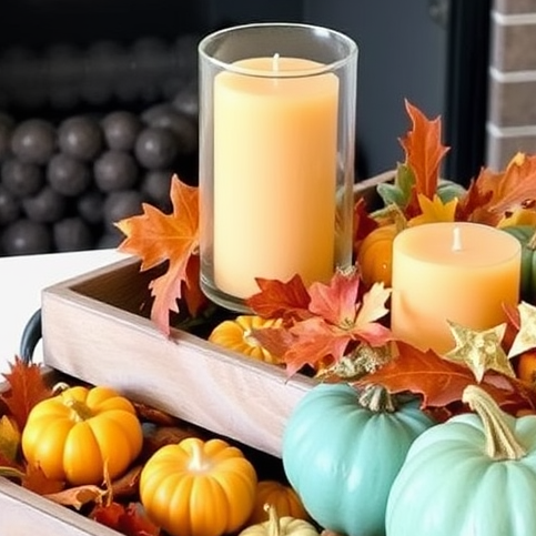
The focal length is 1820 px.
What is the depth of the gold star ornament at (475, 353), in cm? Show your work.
Opposite edges: (445, 354), (507, 353)
Physical span: about 3.1 cm
Span in the image = sqrt((507 - 445)^2 + (354 - 353)^2) = 62 px
Distance = focal length * physical span / span in the image = 1820 * 3.1 / 62 = 91.0 cm
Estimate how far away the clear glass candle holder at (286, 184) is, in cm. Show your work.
Opposite edges: (242, 26), (242, 311)
Physical span: about 16.8 cm
Span in the image = 311 - 26 = 285 px
Distance = focal length * physical span / span in the image = 1820 * 16.8 / 285 = 107.3 cm
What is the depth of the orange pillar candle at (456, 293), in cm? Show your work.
Opposite edges: (444, 223), (444, 355)
Physical span: about 7.1 cm
Span in the image = 355 - 223 = 132 px
Distance = focal length * physical span / span in the image = 1820 * 7.1 / 132 = 97.9 cm
